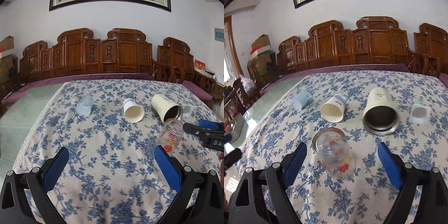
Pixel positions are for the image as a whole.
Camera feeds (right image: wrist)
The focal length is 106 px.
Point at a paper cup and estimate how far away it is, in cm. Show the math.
Position in the image: (333, 110)
Opposite edges: (321, 105), (345, 109)
Span in pixels = √((345 − 321)² + (109 − 105)²) = 24 px
True span ≈ 7.0 cm
Distance = focal length × true span / span in pixels = 106 × 7.0 / 24 = 30.9 cm
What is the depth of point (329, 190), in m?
0.181
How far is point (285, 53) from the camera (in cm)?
142.3
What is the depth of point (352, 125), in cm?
31.2
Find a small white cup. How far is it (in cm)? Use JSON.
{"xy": [418, 111], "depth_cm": 24.6}
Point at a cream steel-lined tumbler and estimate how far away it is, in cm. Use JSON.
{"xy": [380, 114], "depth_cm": 27.0}
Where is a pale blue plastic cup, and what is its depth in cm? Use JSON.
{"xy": [300, 101], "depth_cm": 40.4}
